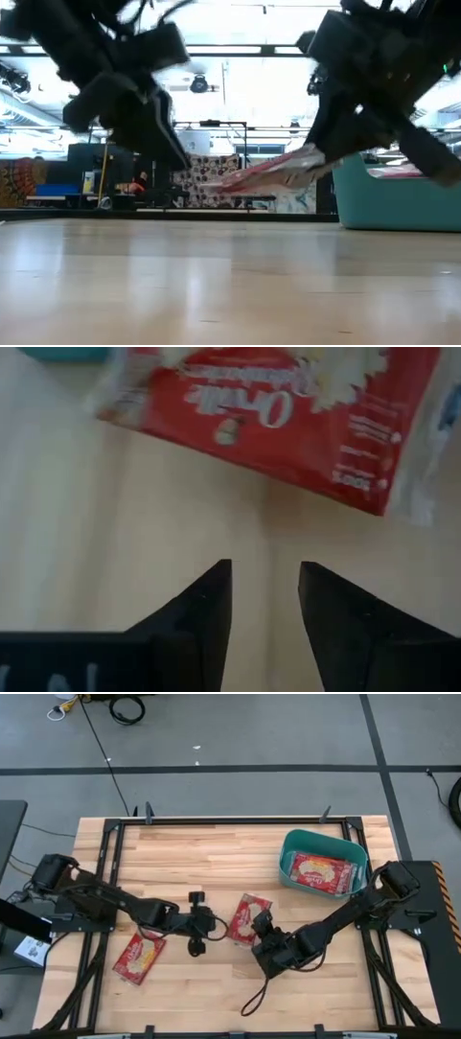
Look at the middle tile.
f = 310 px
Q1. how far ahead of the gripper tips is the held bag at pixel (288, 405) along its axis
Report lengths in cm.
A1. 3.9 cm

